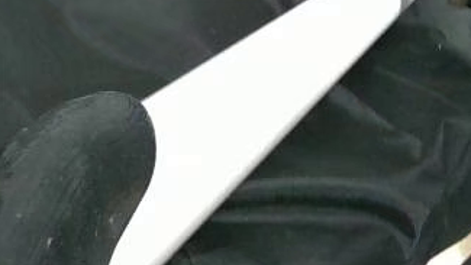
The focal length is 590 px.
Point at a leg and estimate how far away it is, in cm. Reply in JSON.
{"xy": [271, 49], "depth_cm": 19.3}
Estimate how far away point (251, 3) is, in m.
0.257
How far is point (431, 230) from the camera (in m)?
0.214
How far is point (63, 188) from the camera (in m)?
0.068
